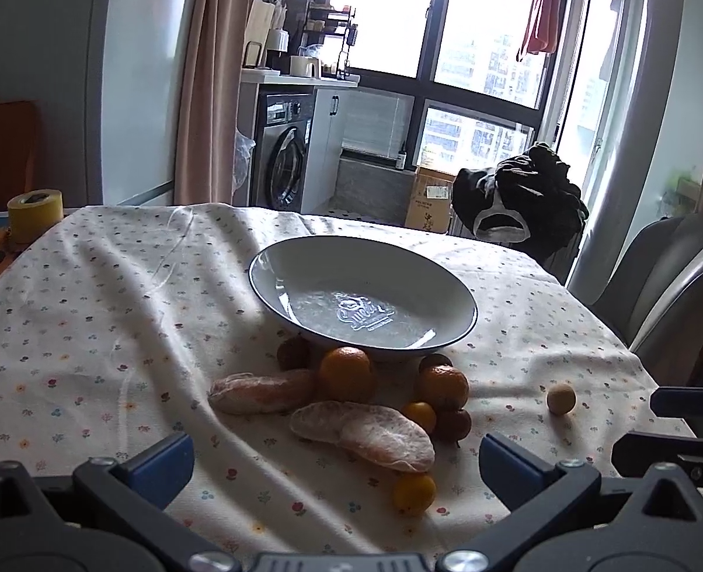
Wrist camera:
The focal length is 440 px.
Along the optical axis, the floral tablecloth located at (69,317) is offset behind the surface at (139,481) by 22.9 centimetres.
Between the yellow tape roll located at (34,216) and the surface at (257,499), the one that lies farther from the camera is the yellow tape roll located at (34,216).
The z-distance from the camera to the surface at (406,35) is 251.7 centimetres.
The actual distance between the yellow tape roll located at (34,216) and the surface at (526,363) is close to 58.2 centimetres.
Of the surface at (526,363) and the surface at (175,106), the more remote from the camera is the surface at (175,106).
